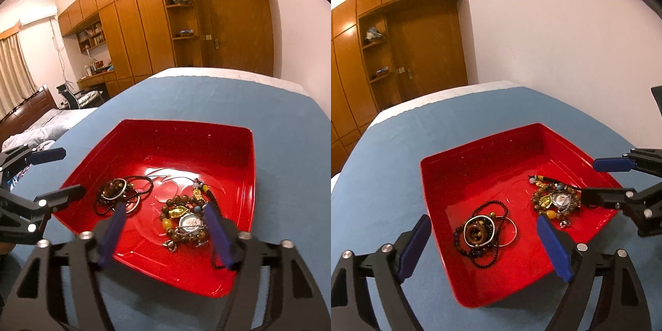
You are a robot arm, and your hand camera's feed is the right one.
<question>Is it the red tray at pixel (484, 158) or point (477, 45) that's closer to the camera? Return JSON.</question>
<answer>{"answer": "red tray at pixel (484, 158)"}</answer>
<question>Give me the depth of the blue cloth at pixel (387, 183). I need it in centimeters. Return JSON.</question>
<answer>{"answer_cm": 28.9}</answer>
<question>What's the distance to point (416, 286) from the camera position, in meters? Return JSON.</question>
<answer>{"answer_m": 0.140}</answer>
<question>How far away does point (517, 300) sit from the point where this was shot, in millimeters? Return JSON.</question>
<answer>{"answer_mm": 132}</answer>
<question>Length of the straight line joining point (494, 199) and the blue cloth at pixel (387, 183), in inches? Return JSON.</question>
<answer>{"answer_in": 9.7}</answer>
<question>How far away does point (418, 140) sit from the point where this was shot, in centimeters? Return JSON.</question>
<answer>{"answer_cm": 42.0}</answer>
